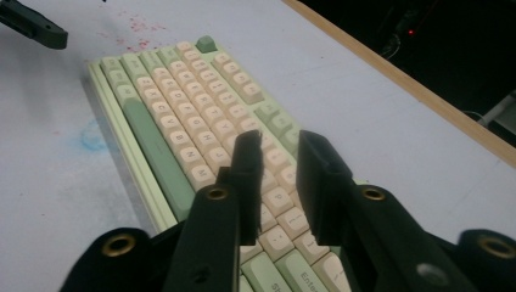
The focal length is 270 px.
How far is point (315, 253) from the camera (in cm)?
16.4
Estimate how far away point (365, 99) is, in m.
0.358
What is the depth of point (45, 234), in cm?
16.8
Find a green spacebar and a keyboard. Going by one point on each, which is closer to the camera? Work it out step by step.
Green spacebar: pixel (170, 178), depth ≈ 18.3 cm
Keyboard: pixel (181, 96), depth ≈ 23.8 cm
Comparison: 18.3 < 23.8
Closer to the camera: green spacebar
